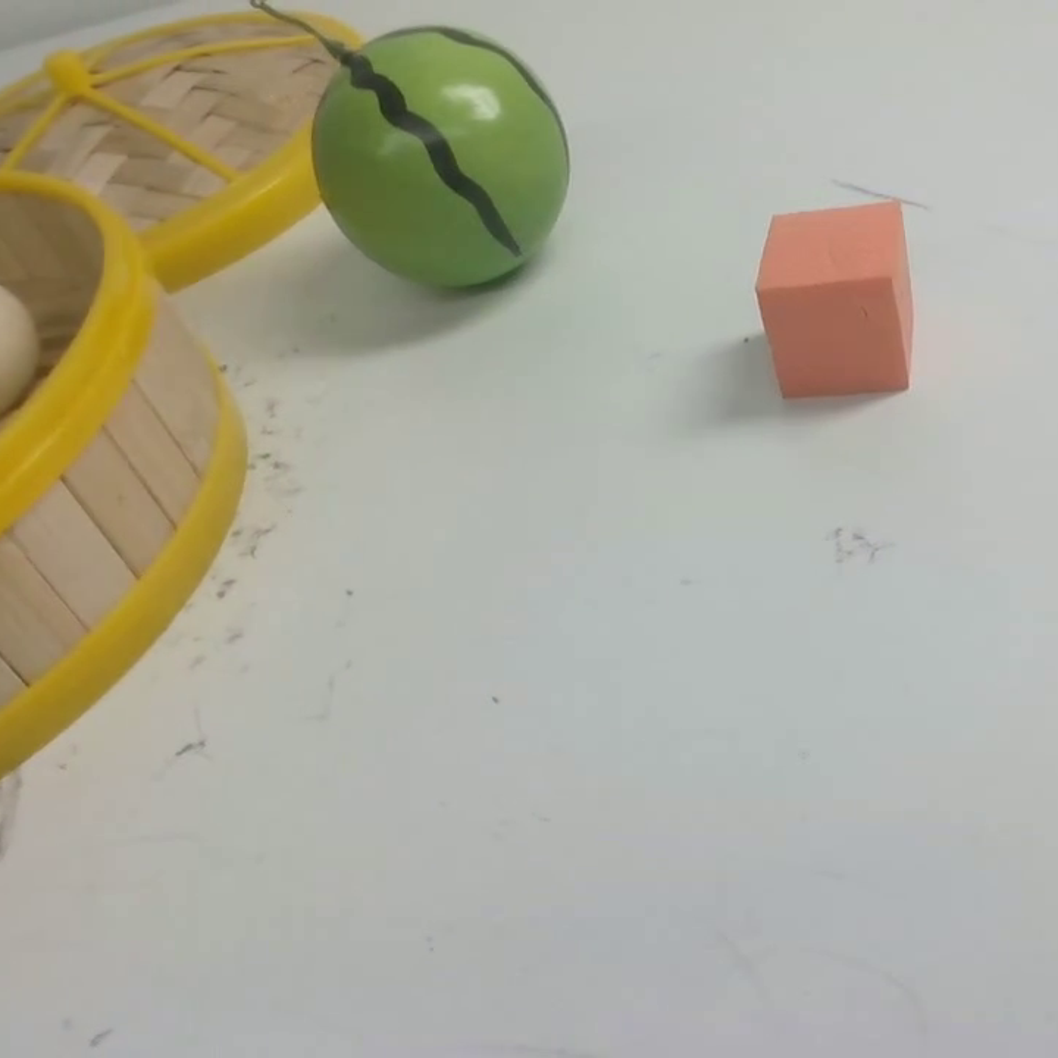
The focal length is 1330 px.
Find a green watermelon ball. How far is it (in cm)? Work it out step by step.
Location: (440, 141)
Edges: (328, 90), (554, 221)
Apparent size = √((554 - 328)² + (221 - 90)²) = 261 px
Real size ≈ 7.2 cm
Distance = focal length · real size / apparent size = 1330 · 7.2 / 261 = 36.7 cm
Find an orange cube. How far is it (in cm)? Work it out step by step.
Location: (832, 269)
Edges: (824, 210), (845, 394)
Apparent size = √((845 - 824)² + (394 - 210)²) = 185 px
Real size ≈ 4.6 cm
Distance = focal length · real size / apparent size = 1330 · 4.6 / 185 = 33.1 cm
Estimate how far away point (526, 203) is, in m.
0.387
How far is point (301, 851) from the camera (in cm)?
28.1
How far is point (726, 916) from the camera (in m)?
0.245
